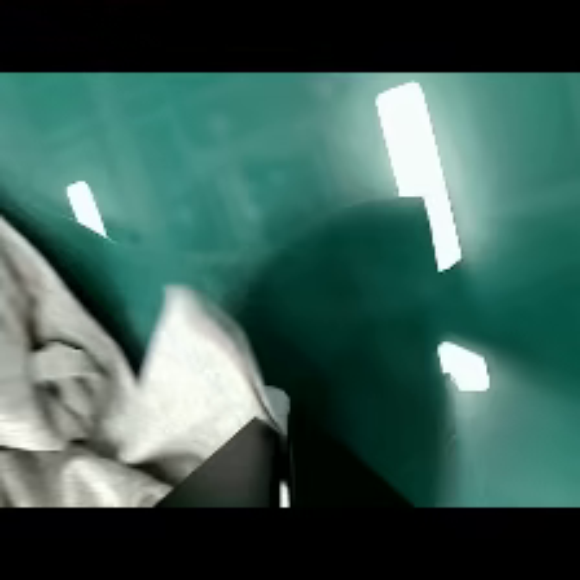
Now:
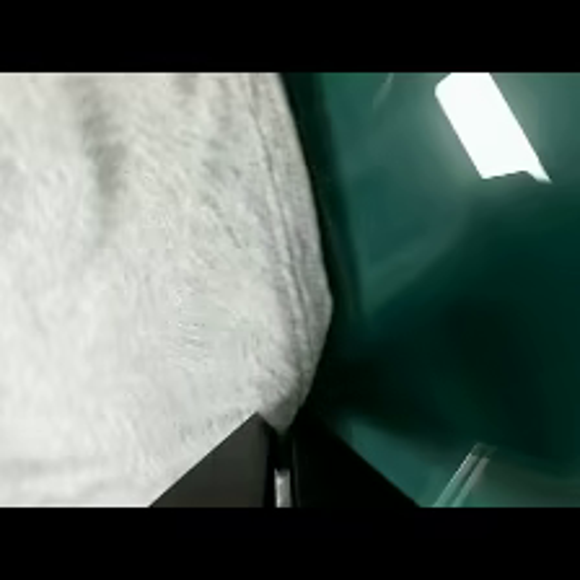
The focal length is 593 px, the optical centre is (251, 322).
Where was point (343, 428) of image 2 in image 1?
moved
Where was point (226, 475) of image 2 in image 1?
on the gripper
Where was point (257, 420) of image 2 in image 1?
on the gripper
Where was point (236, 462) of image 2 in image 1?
on the gripper
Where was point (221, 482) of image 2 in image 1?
on the gripper
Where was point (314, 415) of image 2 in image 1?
on the gripper
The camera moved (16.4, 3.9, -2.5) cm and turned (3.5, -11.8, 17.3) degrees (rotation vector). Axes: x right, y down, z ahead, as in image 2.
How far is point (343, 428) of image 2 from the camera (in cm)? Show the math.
In image 1: it moved, so can't triangulate
Depth ≈ 14.7 cm
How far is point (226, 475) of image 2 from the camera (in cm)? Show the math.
In image 1: it moves with the camera, so can't triangulate
Depth ≈ 11.7 cm
